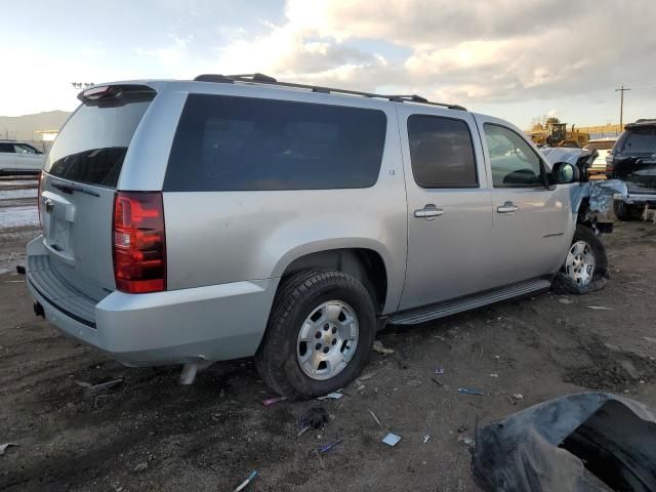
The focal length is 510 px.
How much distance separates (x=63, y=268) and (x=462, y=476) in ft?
8.83

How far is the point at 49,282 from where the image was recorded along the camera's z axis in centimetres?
334

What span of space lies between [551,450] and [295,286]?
1.77 m

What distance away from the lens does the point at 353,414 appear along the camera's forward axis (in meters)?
3.25

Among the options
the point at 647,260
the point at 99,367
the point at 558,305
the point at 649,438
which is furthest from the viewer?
the point at 647,260

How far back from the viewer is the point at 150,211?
8.51 ft

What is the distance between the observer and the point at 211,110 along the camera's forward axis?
9.48 feet

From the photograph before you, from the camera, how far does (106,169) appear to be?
286 cm

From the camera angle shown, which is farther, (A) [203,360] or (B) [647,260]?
(B) [647,260]

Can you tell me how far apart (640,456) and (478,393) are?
67.3 inches

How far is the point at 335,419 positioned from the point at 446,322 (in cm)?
196

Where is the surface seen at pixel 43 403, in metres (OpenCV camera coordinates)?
(-1.85, 1.03, 3.34)

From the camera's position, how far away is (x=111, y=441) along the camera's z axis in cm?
294

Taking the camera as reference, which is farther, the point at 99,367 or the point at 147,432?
the point at 99,367

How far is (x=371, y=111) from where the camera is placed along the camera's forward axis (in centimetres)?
365

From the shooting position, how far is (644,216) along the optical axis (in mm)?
11562

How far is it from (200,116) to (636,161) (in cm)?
998

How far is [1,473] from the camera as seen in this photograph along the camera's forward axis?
266 cm

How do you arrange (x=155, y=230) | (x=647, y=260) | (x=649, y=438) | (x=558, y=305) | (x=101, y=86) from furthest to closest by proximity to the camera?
(x=647, y=260)
(x=558, y=305)
(x=101, y=86)
(x=155, y=230)
(x=649, y=438)

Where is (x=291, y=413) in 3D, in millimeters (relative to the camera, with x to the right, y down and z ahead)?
(-231, 1066, 3258)

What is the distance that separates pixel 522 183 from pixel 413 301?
1.65 metres

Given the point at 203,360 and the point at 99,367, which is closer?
the point at 203,360

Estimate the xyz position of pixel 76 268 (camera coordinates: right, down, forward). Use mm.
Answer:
(-1500, 131, 3053)
